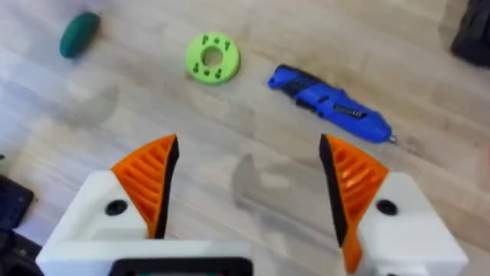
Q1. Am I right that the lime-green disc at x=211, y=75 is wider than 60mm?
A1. yes

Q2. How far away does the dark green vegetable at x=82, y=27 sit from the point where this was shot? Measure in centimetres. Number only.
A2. 47.2

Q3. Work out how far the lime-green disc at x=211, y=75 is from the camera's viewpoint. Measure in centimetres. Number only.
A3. 45.9

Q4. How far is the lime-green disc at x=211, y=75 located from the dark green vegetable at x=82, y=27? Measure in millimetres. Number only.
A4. 236

